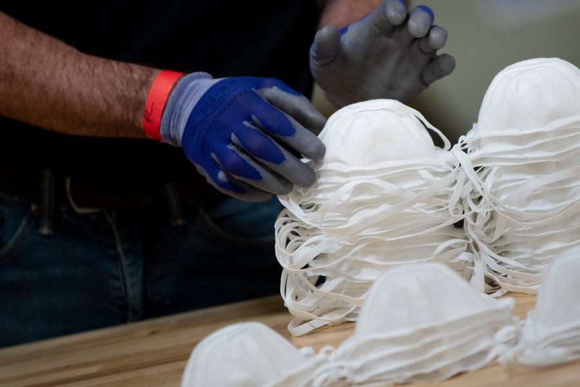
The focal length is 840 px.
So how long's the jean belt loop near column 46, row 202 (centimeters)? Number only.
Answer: 8.1
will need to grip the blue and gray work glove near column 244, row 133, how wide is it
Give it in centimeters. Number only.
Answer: 11.1
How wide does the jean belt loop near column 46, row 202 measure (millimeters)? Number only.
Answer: 16
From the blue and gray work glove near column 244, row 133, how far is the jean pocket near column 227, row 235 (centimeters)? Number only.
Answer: 32.7
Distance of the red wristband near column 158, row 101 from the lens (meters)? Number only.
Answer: 0.855
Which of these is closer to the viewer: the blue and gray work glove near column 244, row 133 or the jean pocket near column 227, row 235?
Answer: blue and gray work glove
